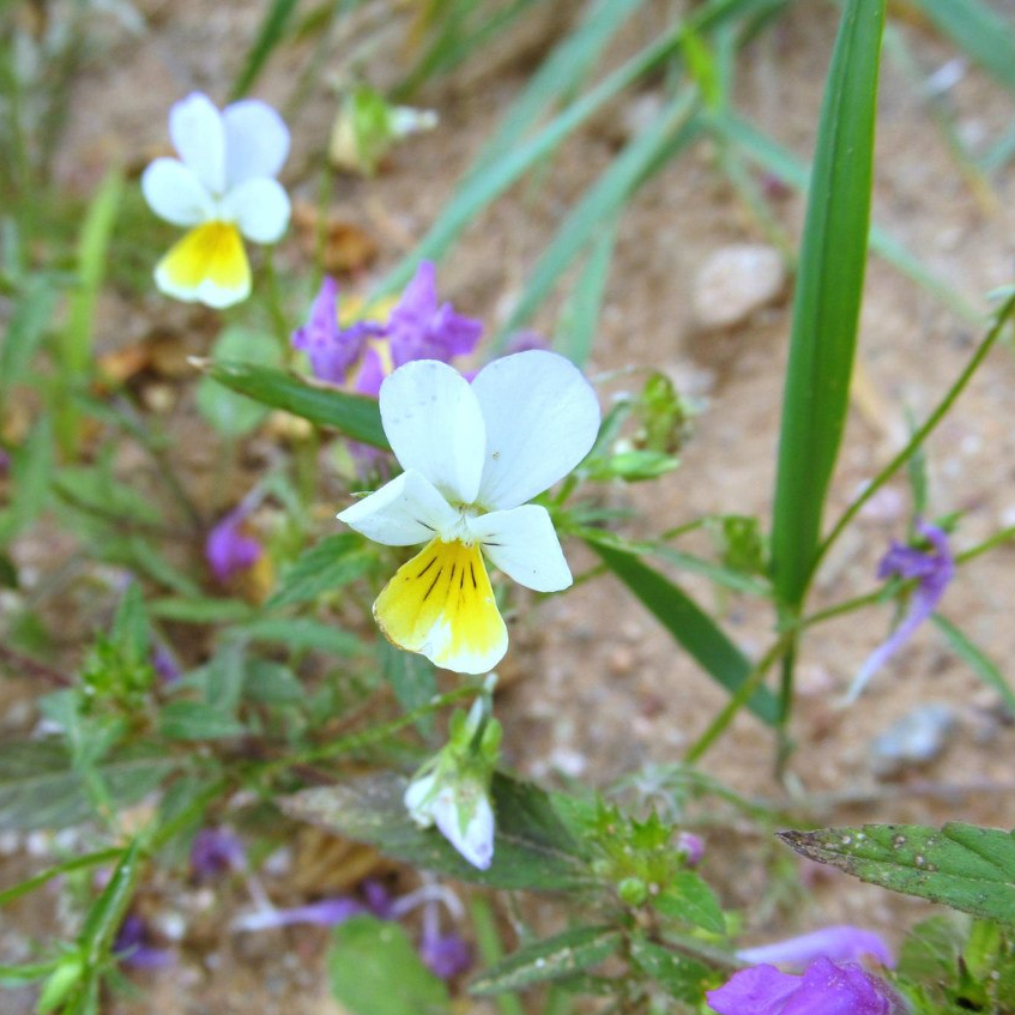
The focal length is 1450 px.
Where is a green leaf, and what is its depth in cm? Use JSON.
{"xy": [998, 875], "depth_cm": 8.5}
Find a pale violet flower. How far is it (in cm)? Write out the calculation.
Position in the image: (473, 495)
Edges: (428, 658), (514, 354)
Size in the image = √((514 − 428)² + (658 − 354)²) = 316 px
True size ≈ 1.9 cm
Distance = focal length × true size / size in the image = 1450 × 1.9 / 316 = 8.7 cm
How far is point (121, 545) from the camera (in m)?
0.16
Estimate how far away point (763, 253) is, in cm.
18.5
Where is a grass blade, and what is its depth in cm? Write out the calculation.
Position in the image: (686, 623)
Edges: (585, 533), (778, 716)
Size in the image = √((778 − 585)² + (716 − 533)²) = 266 px
True size ≈ 2.3 cm
Distance = focal length × true size / size in the image = 1450 × 2.3 / 266 = 12.5 cm
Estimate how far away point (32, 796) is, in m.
0.13
